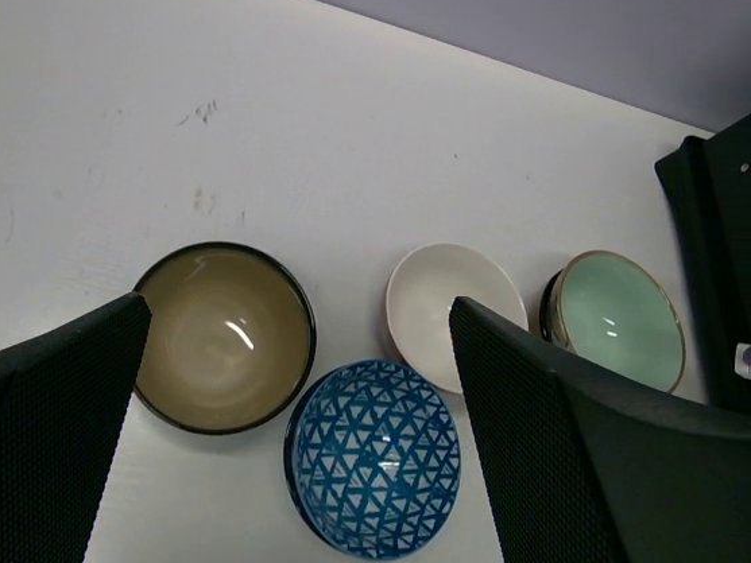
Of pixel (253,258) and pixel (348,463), pixel (348,463) is lower.
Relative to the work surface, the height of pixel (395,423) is 2.9 centimetres.
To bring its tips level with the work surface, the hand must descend 25.8 centimetres.
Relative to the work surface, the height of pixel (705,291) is 2.6 centimetres.
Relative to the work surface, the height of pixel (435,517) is 6.0 centimetres.
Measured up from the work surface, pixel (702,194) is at 4.3 centimetres.
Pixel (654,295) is 7.5 centimetres above the work surface.
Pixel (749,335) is 4.9 centimetres above the work surface.
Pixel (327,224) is 0.0 centimetres above the work surface.
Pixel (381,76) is 0.0 centimetres above the work surface.
